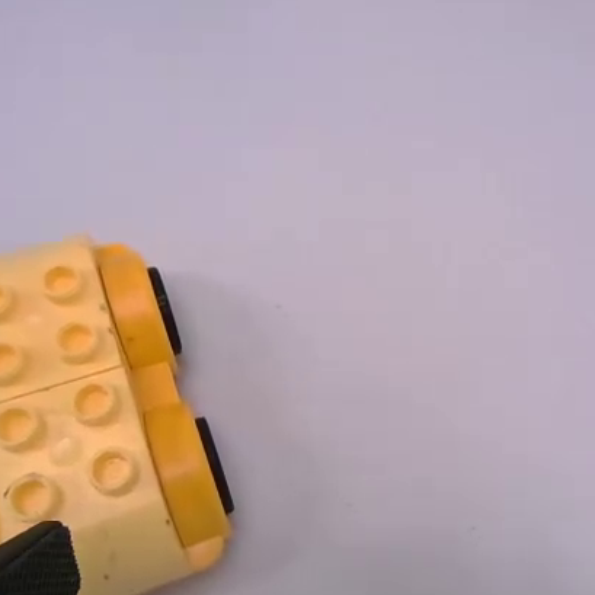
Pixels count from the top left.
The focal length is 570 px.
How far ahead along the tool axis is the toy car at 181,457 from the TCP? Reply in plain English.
Ignoring sideways offset, the toy car at 181,457 is ahead of the fingertips along the gripper's axis by 3.7 cm.

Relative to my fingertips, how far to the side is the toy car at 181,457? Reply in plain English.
The TCP must translate sideways to align with the toy car at 181,457, by 3.9 cm left.

